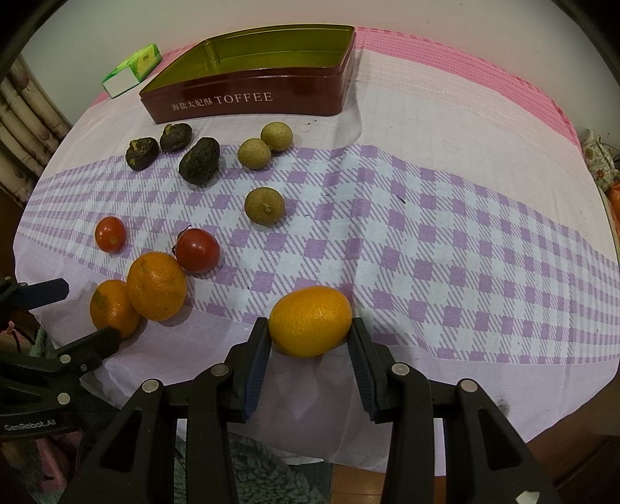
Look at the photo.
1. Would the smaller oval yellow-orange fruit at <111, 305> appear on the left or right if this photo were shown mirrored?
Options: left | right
right
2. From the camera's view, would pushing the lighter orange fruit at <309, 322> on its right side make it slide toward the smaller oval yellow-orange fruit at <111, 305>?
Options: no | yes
yes
